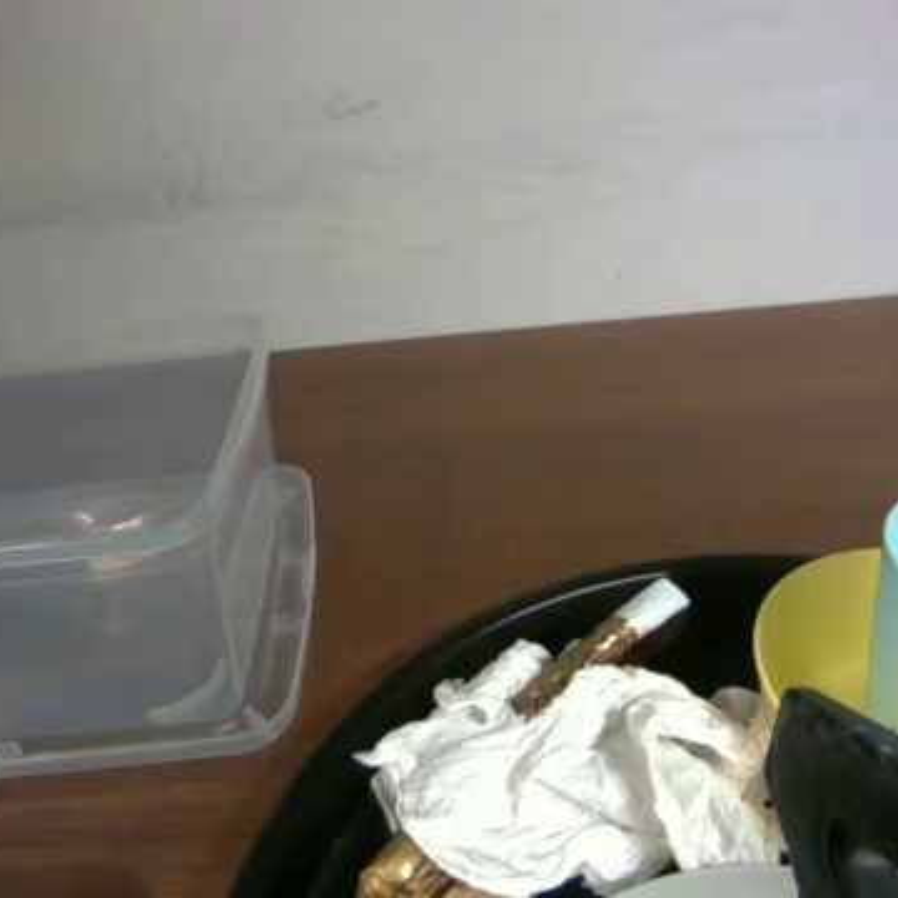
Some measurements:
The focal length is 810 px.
The side of the gripper that the round black tray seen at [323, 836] is on is the left.
In the gripper's camera frame, the direction toward the round black tray is down.
Counting only the direction the gripper points, the round black tray is ahead of the jaw tips by 0.105 meters.
